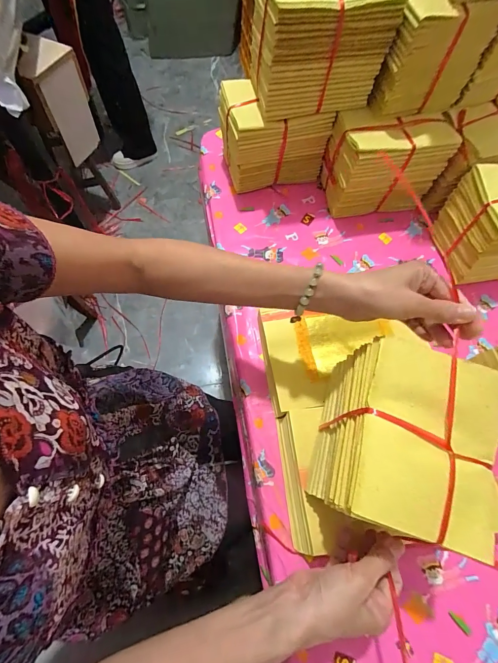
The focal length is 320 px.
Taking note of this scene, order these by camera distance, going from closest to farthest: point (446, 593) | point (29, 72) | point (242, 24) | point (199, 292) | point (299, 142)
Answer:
point (199, 292) < point (446, 593) < point (299, 142) < point (29, 72) < point (242, 24)

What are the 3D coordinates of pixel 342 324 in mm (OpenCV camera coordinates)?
(130, -12, 476)

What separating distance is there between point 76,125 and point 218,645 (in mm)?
1486

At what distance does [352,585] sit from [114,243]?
1.270ft

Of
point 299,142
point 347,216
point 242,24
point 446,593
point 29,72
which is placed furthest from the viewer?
point 242,24

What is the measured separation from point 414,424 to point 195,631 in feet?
0.912

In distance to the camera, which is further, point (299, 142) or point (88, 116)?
point (88, 116)

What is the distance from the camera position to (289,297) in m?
0.341

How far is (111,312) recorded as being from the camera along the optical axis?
4.287ft

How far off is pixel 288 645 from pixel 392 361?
0.253 metres

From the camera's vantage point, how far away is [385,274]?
1.054ft

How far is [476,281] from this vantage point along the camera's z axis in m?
0.558

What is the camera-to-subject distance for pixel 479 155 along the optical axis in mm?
515

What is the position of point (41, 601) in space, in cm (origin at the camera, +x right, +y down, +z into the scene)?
(-13.6, 17.5, 20.1)

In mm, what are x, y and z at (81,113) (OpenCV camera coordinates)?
(-624, -803, 1133)

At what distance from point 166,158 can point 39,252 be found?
5.409ft

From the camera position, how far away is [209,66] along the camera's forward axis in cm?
196.2

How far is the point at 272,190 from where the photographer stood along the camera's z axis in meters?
0.617

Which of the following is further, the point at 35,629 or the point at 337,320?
the point at 337,320

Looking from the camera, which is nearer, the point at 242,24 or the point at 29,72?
the point at 29,72

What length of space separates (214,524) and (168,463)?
0.444 ft

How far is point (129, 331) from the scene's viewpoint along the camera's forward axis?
1294 mm

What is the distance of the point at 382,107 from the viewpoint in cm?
49.8
